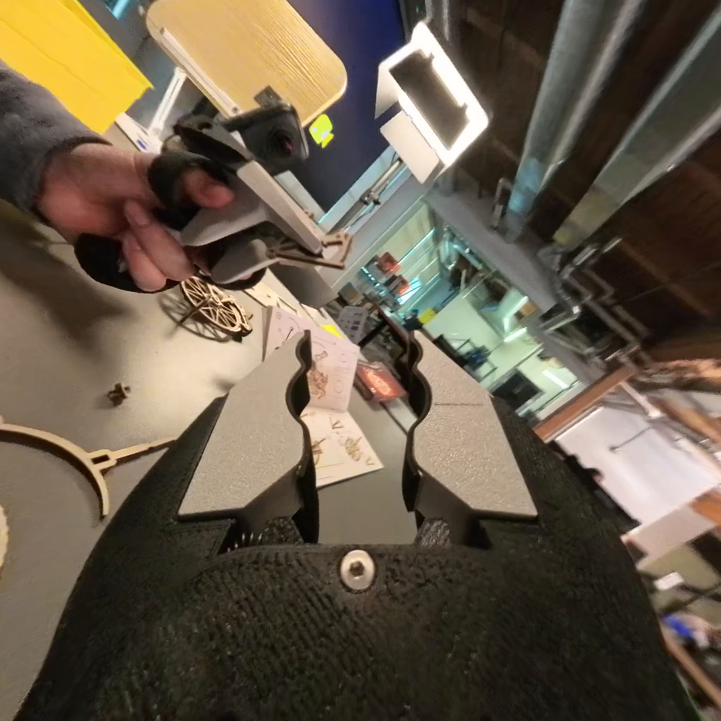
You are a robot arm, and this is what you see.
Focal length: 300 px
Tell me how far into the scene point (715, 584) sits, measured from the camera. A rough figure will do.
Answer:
Roughly 14 feet.
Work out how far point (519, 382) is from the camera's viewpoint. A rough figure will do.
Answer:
Roughly 7 feet.
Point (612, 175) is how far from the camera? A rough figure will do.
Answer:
Roughly 8 feet.
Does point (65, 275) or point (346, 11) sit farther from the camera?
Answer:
Point (346, 11).
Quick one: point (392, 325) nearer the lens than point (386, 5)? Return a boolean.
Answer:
False
